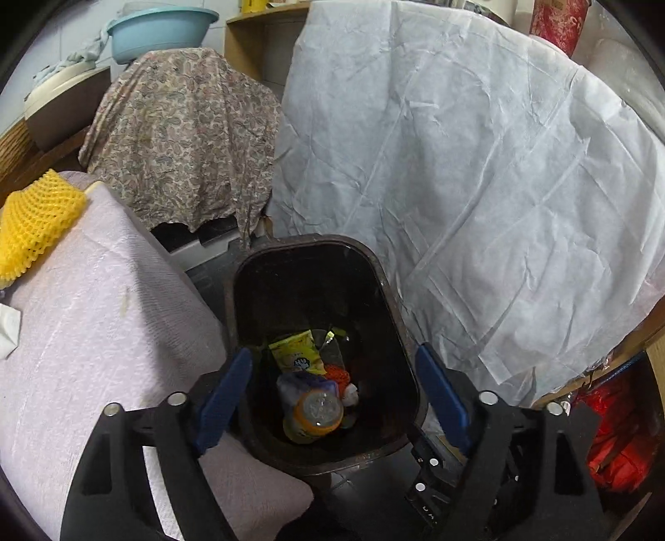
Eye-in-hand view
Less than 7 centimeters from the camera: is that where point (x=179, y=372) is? No.
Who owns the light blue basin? I can't tell from the photo who owns it.
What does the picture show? A gripper with two blue-tipped fingers is above a dark bin holding some trash, with cloth-covered surfaces and a large white sheet around it.
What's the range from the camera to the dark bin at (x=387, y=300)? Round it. About 32 centimeters.
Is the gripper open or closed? It's open.
